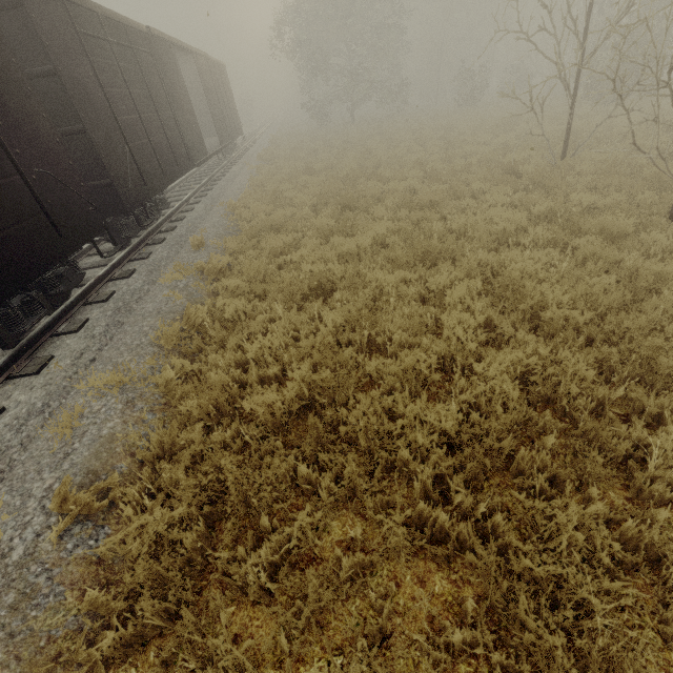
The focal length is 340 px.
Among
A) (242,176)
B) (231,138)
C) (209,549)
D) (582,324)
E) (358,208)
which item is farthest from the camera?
(231,138)

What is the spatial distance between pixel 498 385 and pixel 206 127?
25078 mm

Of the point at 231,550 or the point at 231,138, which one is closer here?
the point at 231,550

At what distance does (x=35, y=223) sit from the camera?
15.5ft

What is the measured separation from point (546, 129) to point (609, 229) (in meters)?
12.8

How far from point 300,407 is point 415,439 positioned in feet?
4.80

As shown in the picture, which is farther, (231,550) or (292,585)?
(231,550)

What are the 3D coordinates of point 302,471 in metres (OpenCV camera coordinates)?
(-0.34, 1.35, 3.36)

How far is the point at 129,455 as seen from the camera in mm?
3791

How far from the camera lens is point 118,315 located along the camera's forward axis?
6039 millimetres

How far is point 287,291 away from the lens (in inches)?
245

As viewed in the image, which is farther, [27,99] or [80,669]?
[27,99]

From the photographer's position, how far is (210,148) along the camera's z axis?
50.2 feet

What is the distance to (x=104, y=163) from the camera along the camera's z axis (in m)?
6.55

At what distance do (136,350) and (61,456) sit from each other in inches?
73.0

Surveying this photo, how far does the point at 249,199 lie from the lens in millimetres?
12273

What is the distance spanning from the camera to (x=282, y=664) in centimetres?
245

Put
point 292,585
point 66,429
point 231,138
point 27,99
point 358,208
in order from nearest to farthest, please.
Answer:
point 292,585 < point 66,429 < point 27,99 < point 358,208 < point 231,138

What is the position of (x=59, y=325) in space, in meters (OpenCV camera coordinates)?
(-4.73, -0.19, 5.74)

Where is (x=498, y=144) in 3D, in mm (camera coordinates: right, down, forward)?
(7106, -8394, 14719)

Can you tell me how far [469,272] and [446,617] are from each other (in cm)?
500

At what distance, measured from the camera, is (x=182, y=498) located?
311cm
